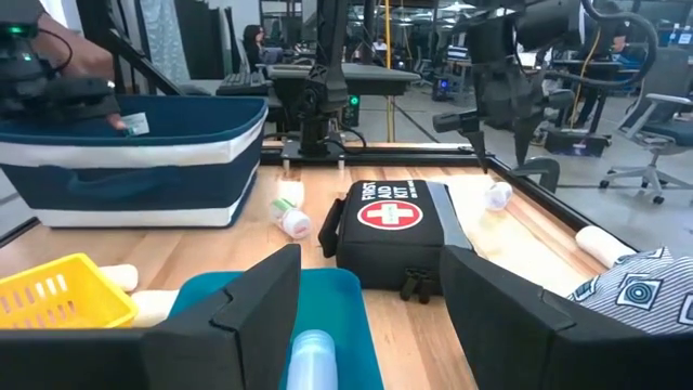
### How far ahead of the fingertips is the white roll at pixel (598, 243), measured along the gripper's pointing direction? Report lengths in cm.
27.3 centimetres.

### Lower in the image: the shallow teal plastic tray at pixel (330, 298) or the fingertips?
The shallow teal plastic tray at pixel (330, 298).

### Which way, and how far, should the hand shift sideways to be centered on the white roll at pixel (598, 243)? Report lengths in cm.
29.2 centimetres right.

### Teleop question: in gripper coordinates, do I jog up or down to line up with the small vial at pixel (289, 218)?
Down.

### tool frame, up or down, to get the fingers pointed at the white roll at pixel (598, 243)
Down.

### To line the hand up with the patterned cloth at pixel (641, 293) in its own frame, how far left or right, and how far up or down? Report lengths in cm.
15.9 centimetres right / 6.5 centimetres down.

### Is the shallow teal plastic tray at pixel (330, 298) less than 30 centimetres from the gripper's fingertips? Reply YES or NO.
YES.

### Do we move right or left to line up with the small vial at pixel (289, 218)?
Left.

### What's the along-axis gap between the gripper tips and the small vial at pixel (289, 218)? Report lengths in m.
0.300 metres.

